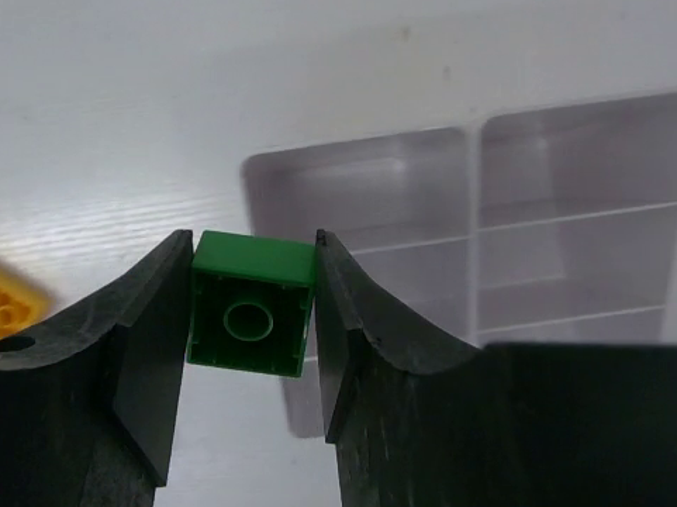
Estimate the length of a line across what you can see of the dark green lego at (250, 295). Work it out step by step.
Physical size ≈ 3.6 cm
Edge pixels: (241, 370), (258, 239)
Size in the image = √((258 - 241)² + (370 - 239)²) = 132 px
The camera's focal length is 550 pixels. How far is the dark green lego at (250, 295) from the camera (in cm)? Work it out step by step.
Depth = focal length × physical size / size in the image = 550 × 3.6 / 132 = 15.0 cm
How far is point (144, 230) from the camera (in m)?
0.36
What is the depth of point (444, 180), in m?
0.25
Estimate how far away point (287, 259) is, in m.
0.14
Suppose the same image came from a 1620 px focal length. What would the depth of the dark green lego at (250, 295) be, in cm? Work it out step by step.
Depth = focal length × physical size / size in the image = 1620 × 3.6 / 132 = 44.2 cm
